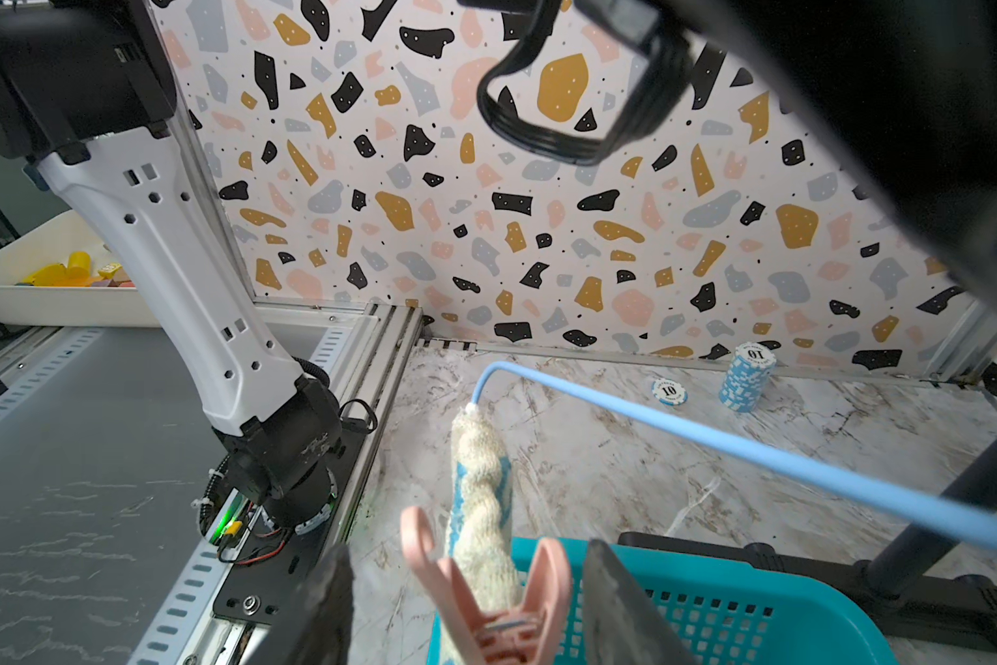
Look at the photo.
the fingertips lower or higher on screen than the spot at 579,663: higher
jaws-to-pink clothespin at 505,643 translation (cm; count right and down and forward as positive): +0.9, +2.7, -0.1
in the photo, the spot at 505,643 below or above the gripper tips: below
